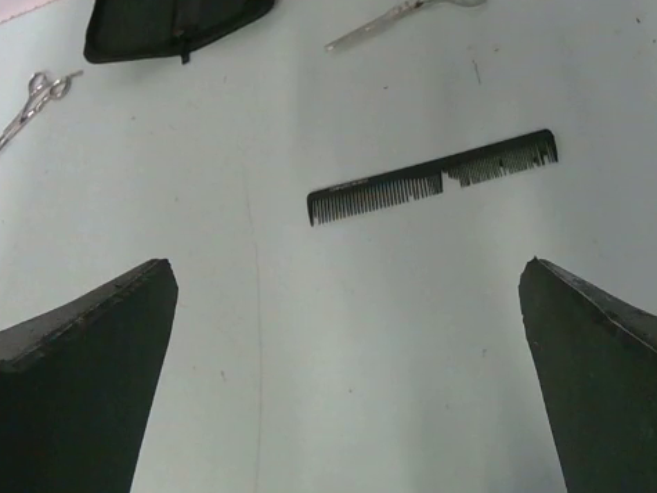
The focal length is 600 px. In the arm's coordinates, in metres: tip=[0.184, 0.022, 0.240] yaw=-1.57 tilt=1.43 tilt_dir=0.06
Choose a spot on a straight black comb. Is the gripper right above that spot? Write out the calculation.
Straight black comb: pixel (522, 153)
Going straight down, the gripper lands at: (502, 429)
Offset right in the picture ≈ 0.037 m
Offset up in the picture ≈ 0.177 m
Picture right, in the arm's axes = (cos(yaw), sin(yaw)) = (cos(-1.57), sin(-1.57)) = (0.001, -1.000)
Picture up, in the arm's axes = (-sin(yaw), cos(yaw)) = (1.000, 0.001)
Move = offset right × picture right + offset up × picture up = 0.037 × (0.001, -1.000) + 0.177 × (1.000, 0.001) = (0.177, -0.037) m
New position = tip + move = (0.184, 0.022) + (0.177, -0.037) = (0.361, -0.015) m
Distance to move = √(0.177² + (-0.037)²) = 0.181 m
Lined up (within 0.02 m)? 0.181 ≥ 0.02, so no
